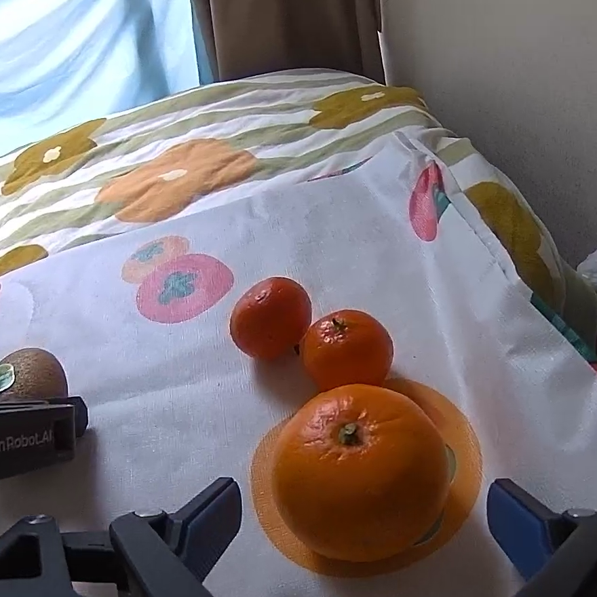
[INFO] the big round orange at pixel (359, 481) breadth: 4.6 centimeters
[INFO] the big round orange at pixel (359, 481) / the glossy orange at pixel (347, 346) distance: 8.4 centimeters
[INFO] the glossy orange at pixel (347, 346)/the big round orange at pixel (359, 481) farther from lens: the glossy orange
